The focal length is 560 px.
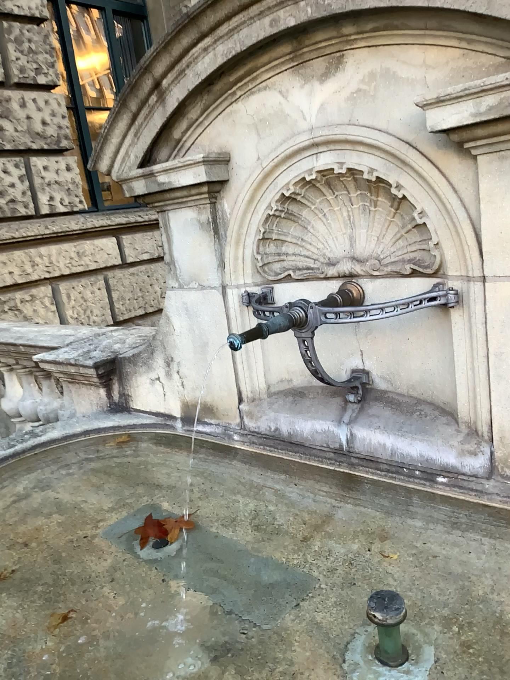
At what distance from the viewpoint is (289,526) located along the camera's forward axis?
6.60ft

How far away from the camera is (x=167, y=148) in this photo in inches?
79.2

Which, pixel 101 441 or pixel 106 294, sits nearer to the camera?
pixel 101 441

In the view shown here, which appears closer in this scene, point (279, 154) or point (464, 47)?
point (464, 47)

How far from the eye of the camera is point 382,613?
3.90ft

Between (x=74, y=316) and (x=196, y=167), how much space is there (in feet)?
10.5

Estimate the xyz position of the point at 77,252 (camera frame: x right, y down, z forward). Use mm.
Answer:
(-1498, -680, 4785)

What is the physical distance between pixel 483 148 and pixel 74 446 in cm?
197

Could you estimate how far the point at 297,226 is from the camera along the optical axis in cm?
186

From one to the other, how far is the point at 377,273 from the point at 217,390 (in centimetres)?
78

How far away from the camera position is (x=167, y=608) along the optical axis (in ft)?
4.28

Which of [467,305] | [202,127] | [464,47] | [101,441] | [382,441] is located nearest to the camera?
[464,47]

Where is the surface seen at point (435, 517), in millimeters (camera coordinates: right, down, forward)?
(527, 537, 1636)

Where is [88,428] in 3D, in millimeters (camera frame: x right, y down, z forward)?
(-736, 422, 2502)

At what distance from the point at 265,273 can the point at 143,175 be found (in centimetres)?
56

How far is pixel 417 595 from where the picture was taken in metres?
1.35

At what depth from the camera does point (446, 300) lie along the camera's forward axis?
151 centimetres

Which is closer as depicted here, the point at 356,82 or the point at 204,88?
the point at 356,82

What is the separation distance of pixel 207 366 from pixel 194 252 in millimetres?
438

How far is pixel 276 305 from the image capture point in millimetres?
1792

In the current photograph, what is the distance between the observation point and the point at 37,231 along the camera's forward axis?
4562 millimetres

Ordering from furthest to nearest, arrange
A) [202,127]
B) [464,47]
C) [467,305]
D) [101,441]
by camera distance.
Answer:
[101,441] → [202,127] → [467,305] → [464,47]

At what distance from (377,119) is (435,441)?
91cm
